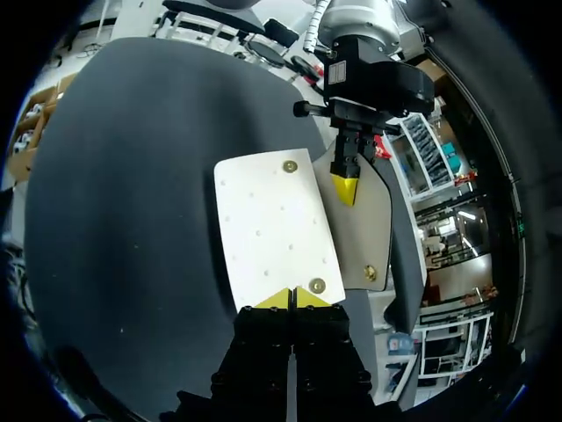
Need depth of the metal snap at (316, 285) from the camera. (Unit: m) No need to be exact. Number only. 0.20
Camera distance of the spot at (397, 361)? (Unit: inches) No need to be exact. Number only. 40
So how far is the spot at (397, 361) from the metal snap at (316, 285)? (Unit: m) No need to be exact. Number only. 1.64
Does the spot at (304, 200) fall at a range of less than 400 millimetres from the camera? Yes
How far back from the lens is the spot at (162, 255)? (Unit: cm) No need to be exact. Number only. 17
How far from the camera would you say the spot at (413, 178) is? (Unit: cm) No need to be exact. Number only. 251
